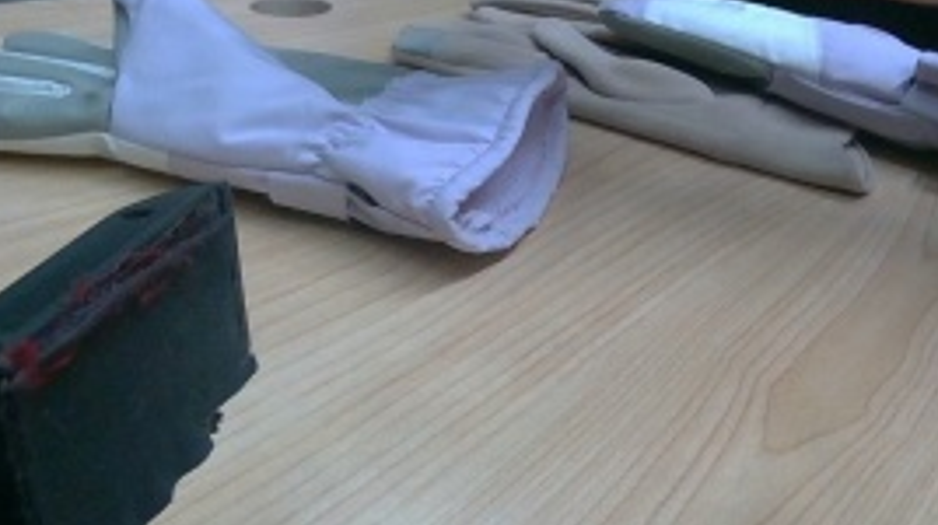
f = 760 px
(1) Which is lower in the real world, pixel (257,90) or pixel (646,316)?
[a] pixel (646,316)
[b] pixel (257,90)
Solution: [a] pixel (646,316)
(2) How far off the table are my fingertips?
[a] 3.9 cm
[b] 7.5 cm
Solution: [b] 7.5 cm
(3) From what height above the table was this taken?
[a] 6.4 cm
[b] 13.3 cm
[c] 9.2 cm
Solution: [b] 13.3 cm
